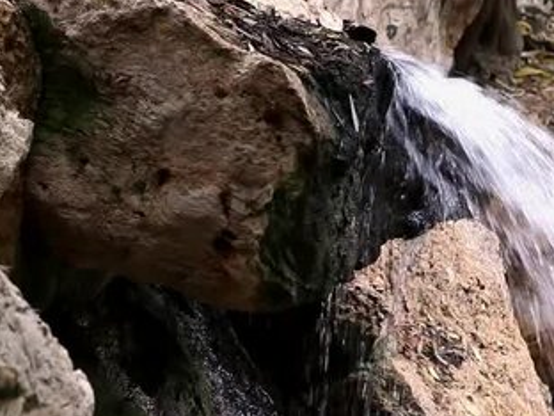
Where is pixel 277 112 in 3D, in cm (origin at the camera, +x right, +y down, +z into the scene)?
(0, -21, 280)

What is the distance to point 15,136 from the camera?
279 cm

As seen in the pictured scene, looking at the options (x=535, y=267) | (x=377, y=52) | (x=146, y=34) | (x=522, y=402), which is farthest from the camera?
(x=535, y=267)

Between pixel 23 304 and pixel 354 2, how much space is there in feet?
14.0

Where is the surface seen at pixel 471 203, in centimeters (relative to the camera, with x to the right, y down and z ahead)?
(76, -2, 493)

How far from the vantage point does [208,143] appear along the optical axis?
2845 mm

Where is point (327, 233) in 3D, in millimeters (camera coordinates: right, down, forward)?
(120, 61, 3008)

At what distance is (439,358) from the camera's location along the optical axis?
160 inches

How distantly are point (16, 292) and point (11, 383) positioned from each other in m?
0.15

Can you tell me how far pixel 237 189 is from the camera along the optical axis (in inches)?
111

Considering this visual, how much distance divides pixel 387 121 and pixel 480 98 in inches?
63.1

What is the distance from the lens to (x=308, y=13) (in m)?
4.25

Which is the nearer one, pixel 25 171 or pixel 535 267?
pixel 25 171

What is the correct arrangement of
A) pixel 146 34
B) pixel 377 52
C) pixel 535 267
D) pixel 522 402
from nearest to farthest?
pixel 146 34
pixel 377 52
pixel 522 402
pixel 535 267

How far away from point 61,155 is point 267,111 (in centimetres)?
53

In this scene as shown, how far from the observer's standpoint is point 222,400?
3.82 meters

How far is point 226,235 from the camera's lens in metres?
2.88

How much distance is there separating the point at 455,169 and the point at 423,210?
1.45ft

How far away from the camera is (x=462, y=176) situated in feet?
15.9

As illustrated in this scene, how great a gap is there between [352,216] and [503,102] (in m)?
3.48

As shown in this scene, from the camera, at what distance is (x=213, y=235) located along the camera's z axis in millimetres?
2891

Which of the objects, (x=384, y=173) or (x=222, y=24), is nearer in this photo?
(x=222, y=24)

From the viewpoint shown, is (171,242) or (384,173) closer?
(171,242)
